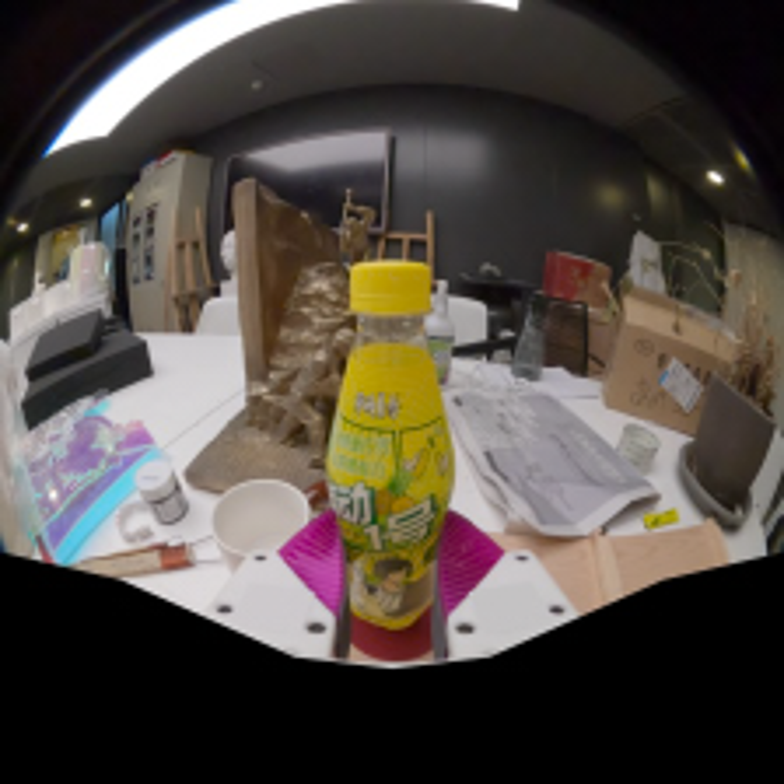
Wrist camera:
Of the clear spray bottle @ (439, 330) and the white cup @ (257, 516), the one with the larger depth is the clear spray bottle.
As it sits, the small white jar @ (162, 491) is 6 centimeters tall.
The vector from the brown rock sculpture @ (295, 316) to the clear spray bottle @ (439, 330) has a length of 29 centimeters.
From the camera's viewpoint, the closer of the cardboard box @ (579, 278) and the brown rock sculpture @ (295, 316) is the brown rock sculpture.
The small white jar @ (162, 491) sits 25 centimeters from the camera.
